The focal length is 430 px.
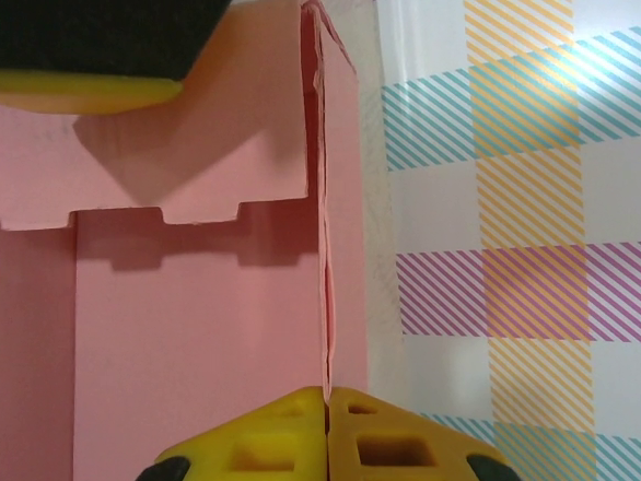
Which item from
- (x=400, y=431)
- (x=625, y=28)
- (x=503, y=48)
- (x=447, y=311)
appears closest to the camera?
(x=400, y=431)

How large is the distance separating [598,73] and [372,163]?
198 millimetres

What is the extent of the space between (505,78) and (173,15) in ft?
1.288

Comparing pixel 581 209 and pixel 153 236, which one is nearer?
pixel 153 236

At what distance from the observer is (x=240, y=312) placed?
157 mm

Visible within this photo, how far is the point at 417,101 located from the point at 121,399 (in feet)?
1.220

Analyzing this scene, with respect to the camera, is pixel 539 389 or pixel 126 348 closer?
pixel 126 348

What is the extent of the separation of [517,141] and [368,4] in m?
0.190

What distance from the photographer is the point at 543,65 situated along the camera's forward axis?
14.68 inches

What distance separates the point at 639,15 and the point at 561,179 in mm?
134

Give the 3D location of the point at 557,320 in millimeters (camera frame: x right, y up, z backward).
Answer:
(213, -72, -383)

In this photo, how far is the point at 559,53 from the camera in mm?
366

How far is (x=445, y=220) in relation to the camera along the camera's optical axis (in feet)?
1.390

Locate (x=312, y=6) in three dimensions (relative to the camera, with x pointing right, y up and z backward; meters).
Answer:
(-0.002, 0.050, -0.091)

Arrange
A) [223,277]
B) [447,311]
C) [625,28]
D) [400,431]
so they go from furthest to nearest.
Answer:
[447,311] → [625,28] → [223,277] → [400,431]

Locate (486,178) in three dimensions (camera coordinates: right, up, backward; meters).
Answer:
(0.155, 0.058, -0.403)

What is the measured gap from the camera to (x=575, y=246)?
1.218 feet

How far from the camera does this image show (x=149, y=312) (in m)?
0.165

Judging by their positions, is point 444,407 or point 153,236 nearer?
point 153,236

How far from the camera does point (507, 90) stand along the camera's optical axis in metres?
0.388

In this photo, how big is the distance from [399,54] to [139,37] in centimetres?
41.3

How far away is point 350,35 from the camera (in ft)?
1.200

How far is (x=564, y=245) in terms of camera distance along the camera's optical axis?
375 millimetres
